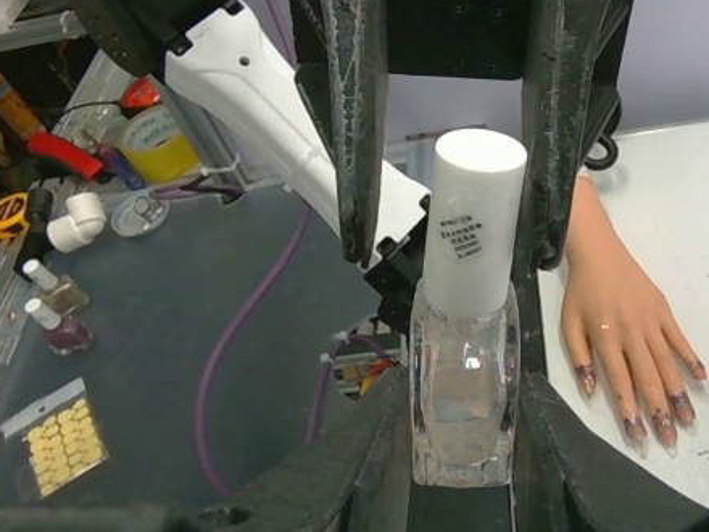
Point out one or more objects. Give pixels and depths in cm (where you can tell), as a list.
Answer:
- small clear bottle (463, 392)
- white cap (472, 223): 11.4 cm

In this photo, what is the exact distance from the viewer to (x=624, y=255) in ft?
1.847

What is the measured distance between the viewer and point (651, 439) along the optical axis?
489mm

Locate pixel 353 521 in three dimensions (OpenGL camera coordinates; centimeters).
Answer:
(0.0, -2.7, -7.5)

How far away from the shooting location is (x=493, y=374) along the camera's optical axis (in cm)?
12.6

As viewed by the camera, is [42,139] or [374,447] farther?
[42,139]

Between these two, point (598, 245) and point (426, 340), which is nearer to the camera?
point (426, 340)

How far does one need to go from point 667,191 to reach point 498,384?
593mm

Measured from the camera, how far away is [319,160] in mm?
487

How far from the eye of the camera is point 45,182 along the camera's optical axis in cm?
98.1

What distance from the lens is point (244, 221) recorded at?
80.6cm

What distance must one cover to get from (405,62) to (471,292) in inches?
3.44

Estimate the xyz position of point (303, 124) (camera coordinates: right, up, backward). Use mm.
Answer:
(-31, 94, -487)

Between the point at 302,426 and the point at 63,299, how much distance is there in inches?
12.15

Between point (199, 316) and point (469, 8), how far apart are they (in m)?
0.594

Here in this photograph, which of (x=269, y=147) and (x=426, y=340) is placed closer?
(x=426, y=340)

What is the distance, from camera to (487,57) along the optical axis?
18.2cm

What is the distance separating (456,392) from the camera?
128mm
